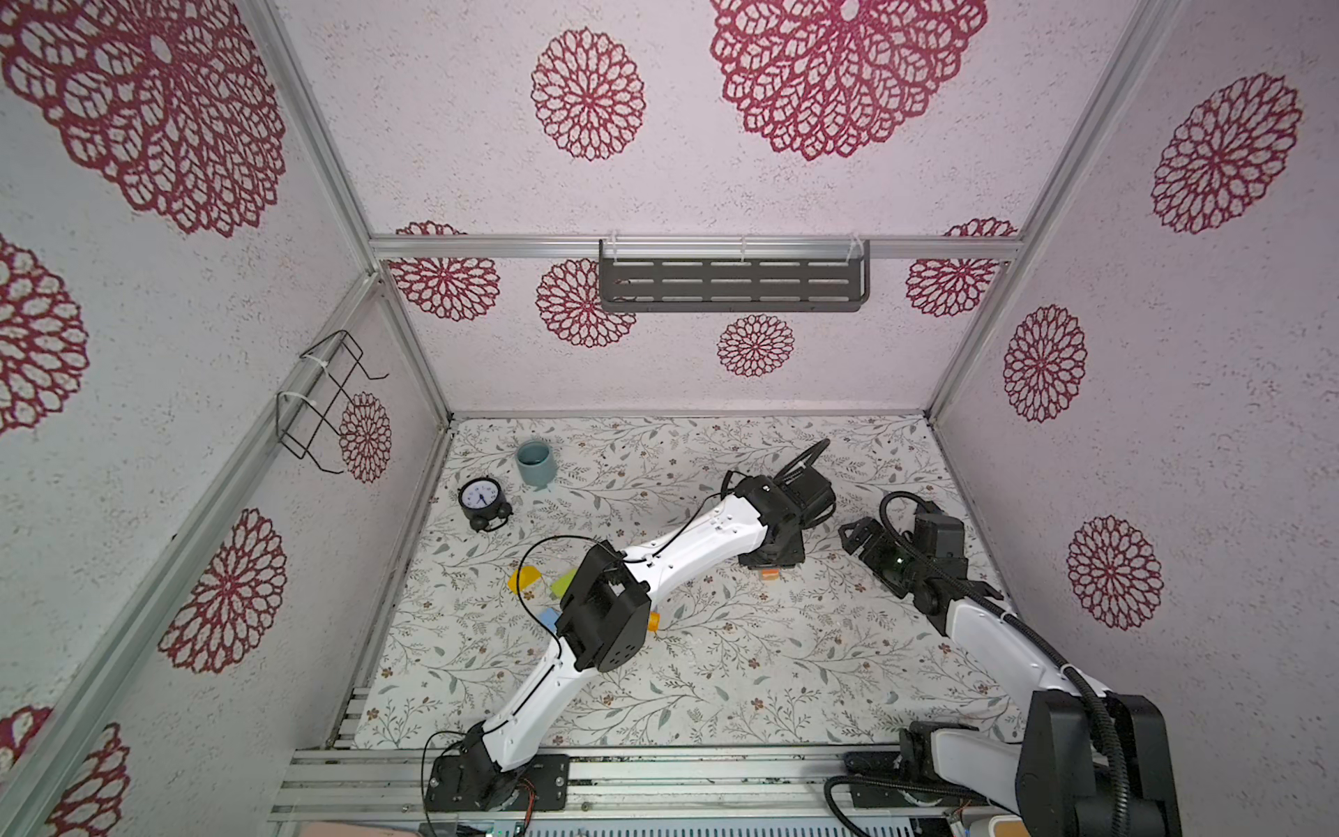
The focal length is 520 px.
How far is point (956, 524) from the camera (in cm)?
68.1
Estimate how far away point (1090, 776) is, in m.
0.414
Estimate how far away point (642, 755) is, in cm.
78.6
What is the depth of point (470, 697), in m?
0.836
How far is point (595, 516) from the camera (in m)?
1.056
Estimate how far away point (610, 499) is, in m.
1.088
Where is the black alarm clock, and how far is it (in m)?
(482, 499), 1.050 m
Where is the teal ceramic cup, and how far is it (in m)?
(537, 466), 1.058 m
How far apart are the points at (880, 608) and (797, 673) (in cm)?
20.5
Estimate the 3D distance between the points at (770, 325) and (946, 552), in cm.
61.0
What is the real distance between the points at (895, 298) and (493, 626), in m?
1.001
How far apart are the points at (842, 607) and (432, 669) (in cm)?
71.4
